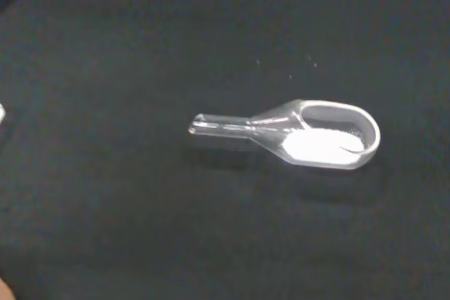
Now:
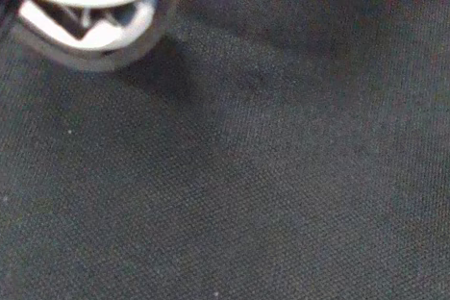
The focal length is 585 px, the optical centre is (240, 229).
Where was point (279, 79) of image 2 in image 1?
[357, 219]
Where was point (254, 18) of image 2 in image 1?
[343, 196]
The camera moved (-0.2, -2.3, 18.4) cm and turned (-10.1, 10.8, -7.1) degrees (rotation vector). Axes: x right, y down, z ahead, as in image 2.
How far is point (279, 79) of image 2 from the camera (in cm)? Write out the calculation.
Match in image 1: (357, 219)
Lens distortion: small
Without the rotation = (357, 219) rotated by (10.1, -10.8, 7.1) degrees = (253, 123)
Disparity in y = 123 - 79 = 44 px
Pixels from centre = 123 - 229 = -106 px
Depth = (focal length * move down - pixels from centre * move ahead) / disparity = (585 * (-2.3) - (-106) * 18.4) / 44 = (-1345.5 - (-1950.4)) / 44 = 604.9 / 44 = 13.7 cm
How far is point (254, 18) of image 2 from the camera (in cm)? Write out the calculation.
Match in image 1: (343, 196)
Lens distortion: small
Without the rotation = (343, 196) rotated by (10.1, -10.8, 7.1) degrees = (243, 98)
Disparity in y = 98 - 18 = 80 px
Pixels from centre = 98 - 229 = -131 px
Depth = (focal length * move down - pixels from centre * move ahead) / disparity = (585 * (-2.3) - (-131) * 18.4) / 80 = (-1345.5 - (-2410.4)) / 80 = 1064.9 / 80 = 13.3 cm
